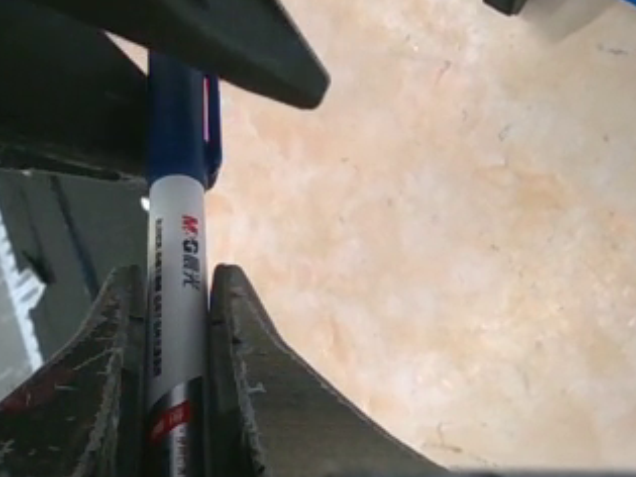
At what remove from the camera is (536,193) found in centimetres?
36.1

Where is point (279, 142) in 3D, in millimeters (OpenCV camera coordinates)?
(-20, -47, 428)

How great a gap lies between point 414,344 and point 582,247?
0.269ft

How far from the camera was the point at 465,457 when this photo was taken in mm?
377

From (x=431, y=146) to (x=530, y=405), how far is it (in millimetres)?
113

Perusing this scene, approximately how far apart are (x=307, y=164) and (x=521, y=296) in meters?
0.12

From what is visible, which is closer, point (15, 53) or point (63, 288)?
point (15, 53)

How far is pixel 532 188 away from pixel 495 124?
31mm

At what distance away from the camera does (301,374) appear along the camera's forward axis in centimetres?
9.6

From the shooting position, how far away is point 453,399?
0.38 metres

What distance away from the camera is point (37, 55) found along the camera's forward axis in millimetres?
157

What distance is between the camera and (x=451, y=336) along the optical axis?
381mm

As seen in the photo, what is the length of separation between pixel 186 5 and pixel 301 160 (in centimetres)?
28.4

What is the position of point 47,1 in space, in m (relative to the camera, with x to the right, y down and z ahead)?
(-0.039, -0.034, 0.118)

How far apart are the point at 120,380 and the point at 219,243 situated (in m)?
0.36

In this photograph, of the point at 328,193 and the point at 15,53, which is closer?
the point at 15,53

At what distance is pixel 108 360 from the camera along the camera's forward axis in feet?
0.31

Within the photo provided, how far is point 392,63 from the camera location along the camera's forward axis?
1.300 ft

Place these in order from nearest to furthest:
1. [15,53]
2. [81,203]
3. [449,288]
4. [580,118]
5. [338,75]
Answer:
[15,53] → [580,118] → [449,288] → [338,75] → [81,203]

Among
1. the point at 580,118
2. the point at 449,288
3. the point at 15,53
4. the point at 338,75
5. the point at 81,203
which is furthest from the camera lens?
the point at 81,203

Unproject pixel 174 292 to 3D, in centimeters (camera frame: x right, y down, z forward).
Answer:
(-2.0, 0.7, 12.1)

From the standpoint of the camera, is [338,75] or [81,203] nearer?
[338,75]

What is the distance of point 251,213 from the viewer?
437 millimetres
